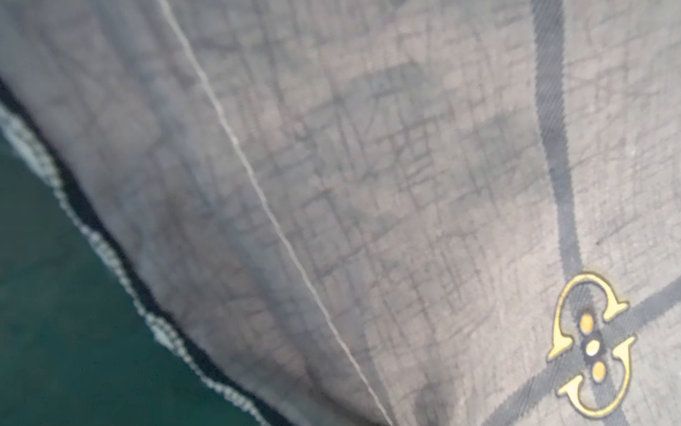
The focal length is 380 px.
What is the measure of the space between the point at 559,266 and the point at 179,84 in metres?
0.08

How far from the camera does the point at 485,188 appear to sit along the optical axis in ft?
0.24

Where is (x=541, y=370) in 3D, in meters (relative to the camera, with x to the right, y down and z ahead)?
(0.054, 0.040, 0.093)

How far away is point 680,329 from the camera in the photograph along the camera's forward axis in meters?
0.10

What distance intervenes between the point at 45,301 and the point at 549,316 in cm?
11.0

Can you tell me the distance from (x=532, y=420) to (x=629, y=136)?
75 mm

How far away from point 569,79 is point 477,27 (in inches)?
0.86

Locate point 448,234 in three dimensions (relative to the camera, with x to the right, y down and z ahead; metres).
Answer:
(0.023, 0.004, 0.075)

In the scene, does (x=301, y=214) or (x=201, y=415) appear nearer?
(x=301, y=214)

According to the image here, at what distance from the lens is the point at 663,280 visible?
0.293 ft

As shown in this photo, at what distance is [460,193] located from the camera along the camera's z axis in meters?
0.07

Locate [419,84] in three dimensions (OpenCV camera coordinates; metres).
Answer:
(0.014, -0.020, 0.064)

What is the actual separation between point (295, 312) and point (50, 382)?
0.06 metres

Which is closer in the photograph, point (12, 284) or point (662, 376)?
point (12, 284)

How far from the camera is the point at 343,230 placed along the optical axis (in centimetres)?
7.1

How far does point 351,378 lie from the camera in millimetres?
81

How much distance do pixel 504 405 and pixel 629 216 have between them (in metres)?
0.06

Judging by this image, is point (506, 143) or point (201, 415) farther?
point (201, 415)

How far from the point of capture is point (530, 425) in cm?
9.8

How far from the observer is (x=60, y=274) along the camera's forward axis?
81 mm

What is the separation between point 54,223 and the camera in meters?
0.08
